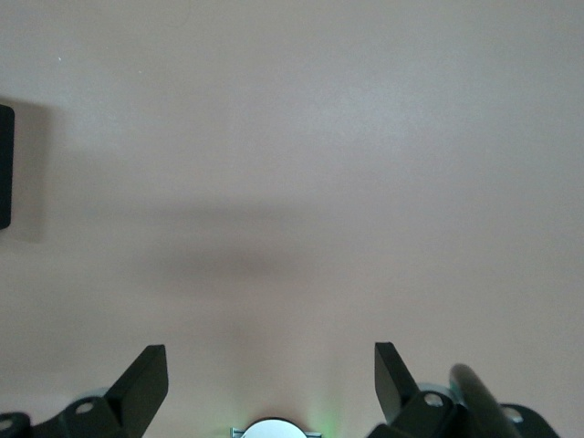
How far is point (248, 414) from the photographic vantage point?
0.718 m

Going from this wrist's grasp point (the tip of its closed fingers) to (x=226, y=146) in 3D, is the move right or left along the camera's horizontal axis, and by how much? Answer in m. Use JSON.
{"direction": "left", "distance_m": 0.108}

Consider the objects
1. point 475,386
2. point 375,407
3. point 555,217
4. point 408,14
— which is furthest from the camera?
point 375,407

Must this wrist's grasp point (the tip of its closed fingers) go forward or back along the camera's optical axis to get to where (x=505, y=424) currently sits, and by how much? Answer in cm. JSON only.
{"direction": "back", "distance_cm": 7.1}

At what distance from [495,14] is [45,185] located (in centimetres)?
83.4

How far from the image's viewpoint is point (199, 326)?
687 millimetres

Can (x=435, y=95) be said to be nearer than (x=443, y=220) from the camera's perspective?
Yes

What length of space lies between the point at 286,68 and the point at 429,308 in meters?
0.502

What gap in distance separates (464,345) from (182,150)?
2.093ft

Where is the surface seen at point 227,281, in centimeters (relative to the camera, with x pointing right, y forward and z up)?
(-12.6, 66.7, -11.5)

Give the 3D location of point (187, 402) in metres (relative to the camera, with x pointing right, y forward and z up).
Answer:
(-0.219, 0.719, -0.375)

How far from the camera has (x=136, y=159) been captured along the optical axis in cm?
63.1

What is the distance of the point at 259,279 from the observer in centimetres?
66.3

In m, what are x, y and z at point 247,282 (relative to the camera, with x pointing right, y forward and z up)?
(-0.088, 0.665, -0.117)

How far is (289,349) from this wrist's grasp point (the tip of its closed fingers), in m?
0.558

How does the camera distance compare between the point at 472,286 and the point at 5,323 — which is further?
the point at 5,323

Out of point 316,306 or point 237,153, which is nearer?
point 237,153

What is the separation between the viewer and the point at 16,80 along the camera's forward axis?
24.16 inches

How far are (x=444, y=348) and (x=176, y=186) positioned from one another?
0.588 metres

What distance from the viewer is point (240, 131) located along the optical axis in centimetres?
61.4

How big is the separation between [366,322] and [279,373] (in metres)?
0.201

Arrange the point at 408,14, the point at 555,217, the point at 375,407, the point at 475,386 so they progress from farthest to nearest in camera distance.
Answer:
1. the point at 375,407
2. the point at 555,217
3. the point at 408,14
4. the point at 475,386

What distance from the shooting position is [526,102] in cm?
58.5

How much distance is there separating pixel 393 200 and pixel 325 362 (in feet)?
1.118

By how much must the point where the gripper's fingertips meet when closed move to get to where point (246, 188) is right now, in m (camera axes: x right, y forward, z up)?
(-0.074, 0.468, 0.117)

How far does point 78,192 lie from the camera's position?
647 millimetres

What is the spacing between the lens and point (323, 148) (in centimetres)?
61.3
